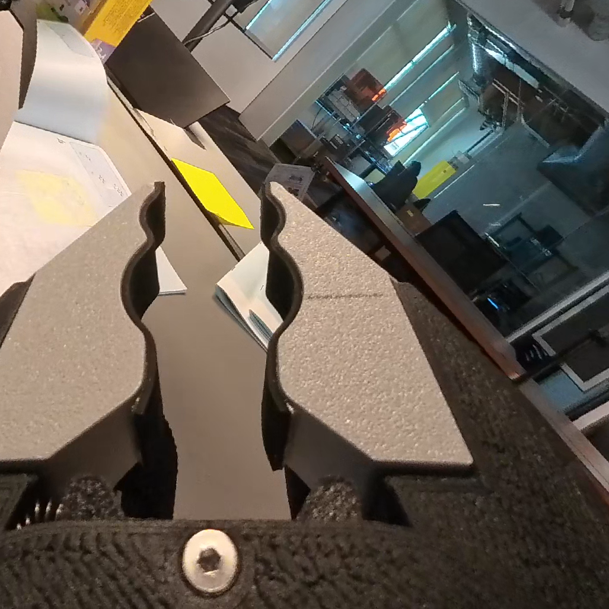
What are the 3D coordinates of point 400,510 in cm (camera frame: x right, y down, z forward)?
(1.1, 2.4, 6.7)

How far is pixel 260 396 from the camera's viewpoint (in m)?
0.279

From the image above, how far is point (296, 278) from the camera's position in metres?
0.098

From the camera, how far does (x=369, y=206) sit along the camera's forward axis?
229.4cm

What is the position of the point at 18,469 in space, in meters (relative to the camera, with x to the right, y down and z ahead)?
(-0.038, 0.021, 0.061)

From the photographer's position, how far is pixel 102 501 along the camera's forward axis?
59 mm

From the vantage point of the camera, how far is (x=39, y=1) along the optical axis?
0.322 m

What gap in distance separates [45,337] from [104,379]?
15 millimetres

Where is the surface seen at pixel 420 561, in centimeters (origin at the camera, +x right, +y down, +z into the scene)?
(1.1, 2.6, 5.8)

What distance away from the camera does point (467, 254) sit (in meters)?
3.136

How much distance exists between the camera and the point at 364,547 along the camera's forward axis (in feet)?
0.191

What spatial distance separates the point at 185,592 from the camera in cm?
5.2

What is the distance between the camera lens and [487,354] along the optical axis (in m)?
2.119
